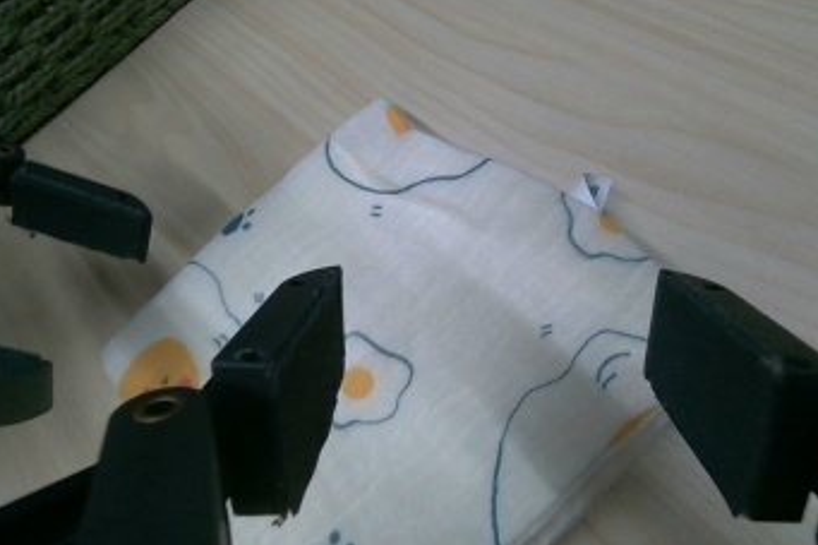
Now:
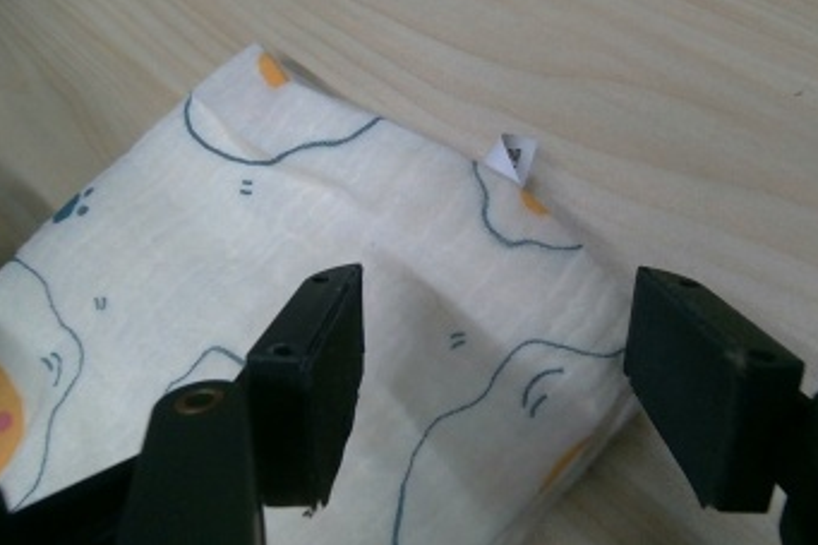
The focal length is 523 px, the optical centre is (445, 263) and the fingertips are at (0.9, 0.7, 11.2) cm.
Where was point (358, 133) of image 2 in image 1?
[472, 170]
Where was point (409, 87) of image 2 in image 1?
[501, 134]
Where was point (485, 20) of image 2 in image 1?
[565, 80]
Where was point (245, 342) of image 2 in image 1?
[377, 329]
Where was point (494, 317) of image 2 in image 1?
[575, 312]
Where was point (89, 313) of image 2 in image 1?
[250, 305]
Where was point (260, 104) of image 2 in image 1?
[390, 147]
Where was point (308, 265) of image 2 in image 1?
[429, 271]
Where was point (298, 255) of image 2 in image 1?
[420, 264]
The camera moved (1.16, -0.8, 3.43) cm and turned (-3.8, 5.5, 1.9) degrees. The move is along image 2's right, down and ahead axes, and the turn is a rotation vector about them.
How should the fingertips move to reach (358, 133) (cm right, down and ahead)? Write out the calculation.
In image 1: (472, 170)
Lens distortion: small
Without the rotation = (472, 170) rotated by (3.8, -5.5, -1.9) degrees = (418, 134)
Disparity in x = 418 - 358 = 60 px
Pixels from centre = 418 - 445 = -27 px
Depth = (focal length * move right - pixels from centre * move ahead) / disparity = (523 * 1.16 - (-27) * 3.43) / 60 = (606.68 - (-92.61)) / 60 = 699.29 / 60 = 11.7 cm
Right of the camera = (x - centre x) * depth / focal length = (358 - 445) * 11.7 / 523 = -1.9 cm
Down from the camera = (y - centre y) * depth / focal length = (133 - 263) * 11.7 / 523 = -2.9 cm
Offset = (right, down, depth) - fingertips = (-1.9, -2.9, 11.7) - (0.9, 0.7, 11.2) = (-2.8, -3.6, 0.5) cm
Would closing now pinch that exact spot? no
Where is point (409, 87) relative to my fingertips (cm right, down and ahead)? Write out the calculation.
In image 1: (501, 134)
Lens distortion: small
Without the rotation = (501, 134) rotated by (3.8, -5.5, -1.9) degrees = (446, 96)
Disparity in x = 446 - 409 = 37 px
Pixels from centre = 446 - 445 = 1 px
Depth = (focal length * move right - pixels from centre * move ahead) / disparity = (523 * 1.16 - 1 * 3.43) / 37 = (606.68 - 3.43) / 37 = 603.25 / 37 = 16.3 cm
Right of the camera = (x - centre x) * depth / focal length = (409 - 445) * 16.3 / 523 = -1.1 cm
Down from the camera = (y - centre y) * depth / focal length = (87 - 263) * 16.3 / 523 = -5.5 cm
Offset = (right, down, depth) - fingertips = (-1.1, -5.5, 16.3) - (0.9, 0.7, 11.2) = (-2.0, -6.2, 5.1) cm
Would closing now pinch that exact spot? no
